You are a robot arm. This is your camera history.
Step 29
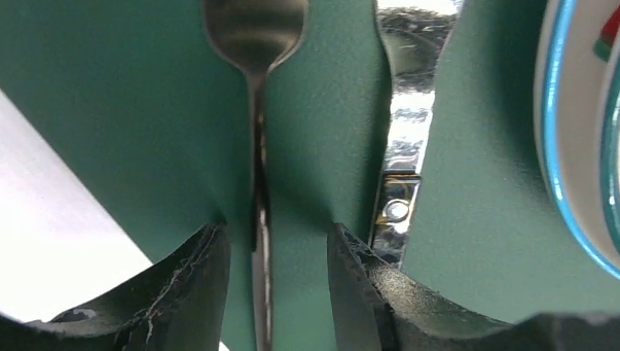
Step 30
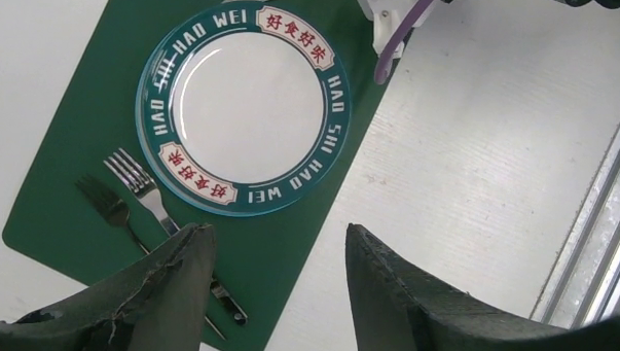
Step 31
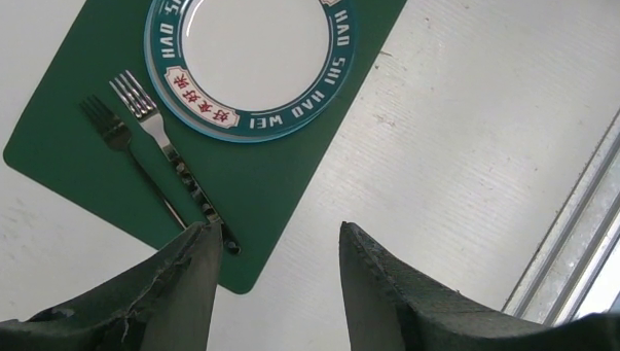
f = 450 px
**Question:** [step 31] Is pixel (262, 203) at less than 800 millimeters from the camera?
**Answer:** yes

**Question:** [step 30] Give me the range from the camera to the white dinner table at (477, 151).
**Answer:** 464 millimeters

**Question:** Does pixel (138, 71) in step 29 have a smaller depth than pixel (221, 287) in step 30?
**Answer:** yes

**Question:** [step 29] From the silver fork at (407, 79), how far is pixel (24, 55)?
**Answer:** 106 millimeters

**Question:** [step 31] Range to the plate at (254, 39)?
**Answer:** 444 millimeters

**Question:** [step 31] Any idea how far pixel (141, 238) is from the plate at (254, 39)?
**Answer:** 229 millimeters

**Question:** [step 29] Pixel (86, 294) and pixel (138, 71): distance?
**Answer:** 94 millimeters

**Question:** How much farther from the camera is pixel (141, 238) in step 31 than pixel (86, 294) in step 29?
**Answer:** 274 millimeters

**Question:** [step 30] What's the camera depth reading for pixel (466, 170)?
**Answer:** 463 millimeters

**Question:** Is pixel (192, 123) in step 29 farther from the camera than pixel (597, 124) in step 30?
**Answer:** no

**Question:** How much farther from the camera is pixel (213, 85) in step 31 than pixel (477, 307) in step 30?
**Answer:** 358 millimeters

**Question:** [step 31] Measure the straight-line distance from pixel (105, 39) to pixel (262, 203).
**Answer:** 232 millimeters

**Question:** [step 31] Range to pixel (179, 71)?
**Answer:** 436 millimeters

